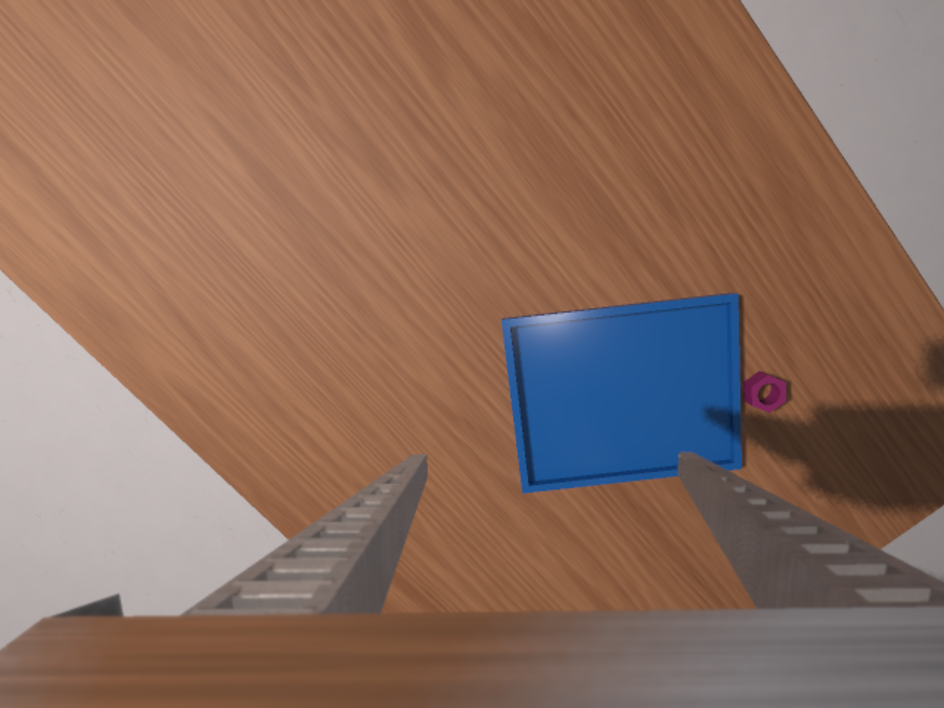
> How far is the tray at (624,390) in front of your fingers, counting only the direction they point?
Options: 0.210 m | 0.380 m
0.210 m
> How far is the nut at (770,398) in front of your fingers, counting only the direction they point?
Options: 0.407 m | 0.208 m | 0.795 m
0.208 m
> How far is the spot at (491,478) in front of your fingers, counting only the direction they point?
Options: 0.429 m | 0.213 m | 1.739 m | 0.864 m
0.213 m
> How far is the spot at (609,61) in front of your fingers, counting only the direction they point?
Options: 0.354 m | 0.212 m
0.212 m
